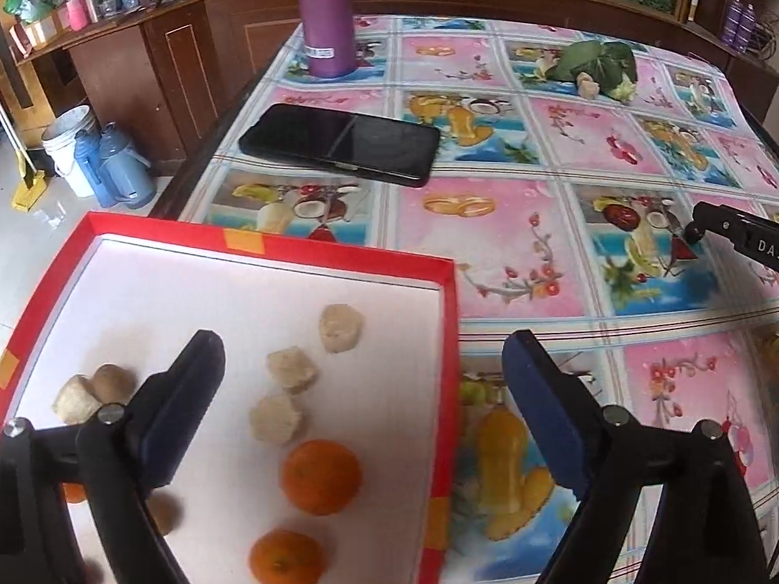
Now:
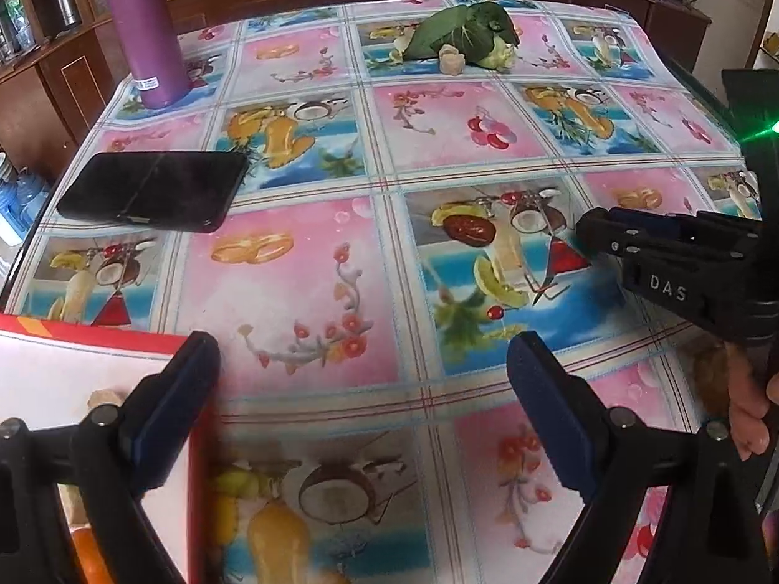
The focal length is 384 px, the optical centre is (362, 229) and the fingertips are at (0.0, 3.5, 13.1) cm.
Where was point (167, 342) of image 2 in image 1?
[420, 264]
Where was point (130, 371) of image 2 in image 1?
[371, 291]
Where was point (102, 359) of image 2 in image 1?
[331, 281]
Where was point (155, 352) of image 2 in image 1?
[393, 275]
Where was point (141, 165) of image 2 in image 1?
[336, 120]
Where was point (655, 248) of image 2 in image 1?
[759, 224]
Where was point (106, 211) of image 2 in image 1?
[303, 153]
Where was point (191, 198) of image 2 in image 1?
[398, 155]
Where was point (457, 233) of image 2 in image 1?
[614, 218]
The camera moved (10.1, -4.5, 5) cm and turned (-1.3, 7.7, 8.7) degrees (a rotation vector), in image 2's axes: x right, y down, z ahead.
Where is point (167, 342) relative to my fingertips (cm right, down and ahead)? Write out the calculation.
Match in image 1: (420, 264)
Lens distortion: too large to triangulate
Depth by eye: about 16.6 cm
Right of the camera: about -9.6 cm
Down from the camera: about 5.6 cm
Offset = (right, down, depth) - fingertips = (-9.6, 5.6, 16.6) - (0.0, 3.5, 13.1) = (-9.6, 2.1, 3.5) cm
Would closing now pinch that exact spot? no
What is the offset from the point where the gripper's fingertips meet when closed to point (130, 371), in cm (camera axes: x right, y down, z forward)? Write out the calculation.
Match in image 1: (371, 291)
Lens distortion: too large to triangulate
Depth by eye: about 17.5 cm
Right of the camera: about -12.9 cm
Down from the camera: about 7.9 cm
Offset = (right, down, depth) - fingertips = (-12.9, 7.9, 17.5) - (0.0, 3.5, 13.1) = (-12.9, 4.4, 4.4) cm
Would closing now pinch that exact spot? no
